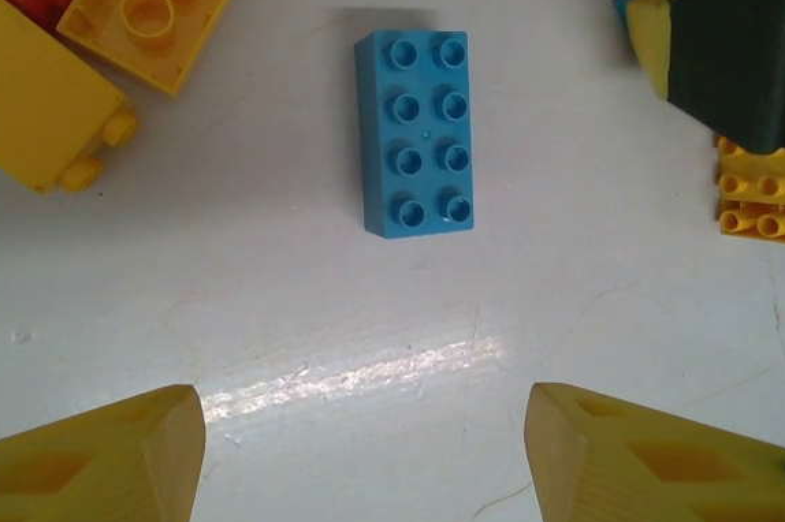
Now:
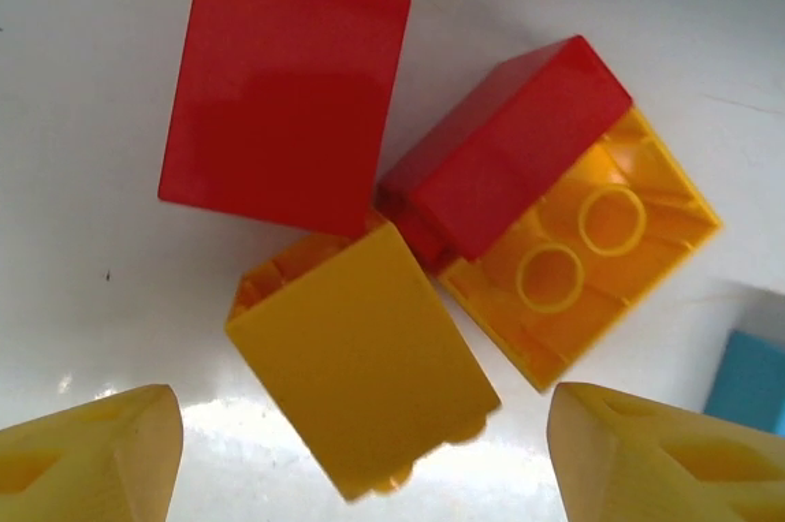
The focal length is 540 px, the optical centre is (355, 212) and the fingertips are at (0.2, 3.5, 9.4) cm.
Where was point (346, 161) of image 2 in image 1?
out of view
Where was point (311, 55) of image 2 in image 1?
out of view
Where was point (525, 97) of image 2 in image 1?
out of view
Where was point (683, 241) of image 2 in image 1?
out of view
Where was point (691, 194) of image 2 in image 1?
out of view
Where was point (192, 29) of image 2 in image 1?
out of view
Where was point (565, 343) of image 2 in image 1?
[178, 55]
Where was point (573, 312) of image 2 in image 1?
[177, 33]
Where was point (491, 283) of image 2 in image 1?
[101, 24]
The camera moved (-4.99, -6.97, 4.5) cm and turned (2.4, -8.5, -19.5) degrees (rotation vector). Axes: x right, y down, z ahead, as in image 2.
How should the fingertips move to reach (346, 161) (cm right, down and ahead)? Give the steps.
Match in image 1: out of view, so can't triangulate
Estimated depth ≈ 8.3 cm
Right of the camera = (x - centre x) * depth / focal length = (346 - 355) * 8.3 / 540 = -0.1 cm
Down from the camera = (y - centre y) * depth / focal length = (161 - 212) * 8.3 / 540 = -0.8 cm
Offset = (right, down, depth) - fingertips = (-0.1, -0.8, 8.3) - (0.2, 3.5, 9.4) = (-0.3, -4.3, -1.1) cm
Between the fingers? no
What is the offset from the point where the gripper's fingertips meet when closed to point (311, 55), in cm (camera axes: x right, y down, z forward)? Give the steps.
Match in image 1: out of view, so can't triangulate
Estimated depth ≈ 8.0 cm
Right of the camera = (x - centre x) * depth / focal length = (311 - 355) * 8.0 / 540 = -0.7 cm
Down from the camera = (y - centre y) * depth / focal length = (55 - 212) * 8.0 / 540 = -2.3 cm
Offset = (right, down, depth) - fingertips = (-0.7, -2.3, 8.0) - (0.2, 3.5, 9.4) = (-0.9, -5.8, -1.4) cm
Between the fingers? no
